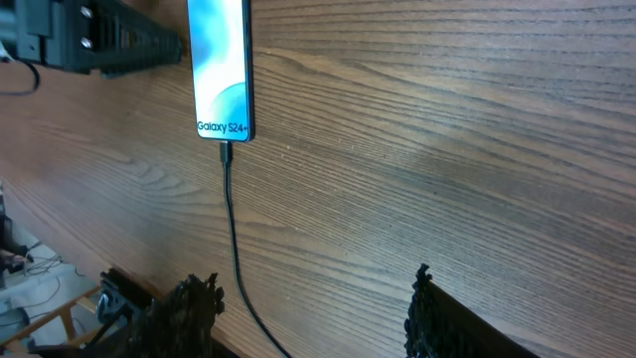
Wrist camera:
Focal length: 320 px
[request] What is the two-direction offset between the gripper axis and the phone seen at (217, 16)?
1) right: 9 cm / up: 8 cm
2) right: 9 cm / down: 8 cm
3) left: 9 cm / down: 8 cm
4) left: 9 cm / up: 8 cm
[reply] 4
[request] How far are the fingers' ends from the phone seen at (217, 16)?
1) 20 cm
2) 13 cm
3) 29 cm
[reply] 3
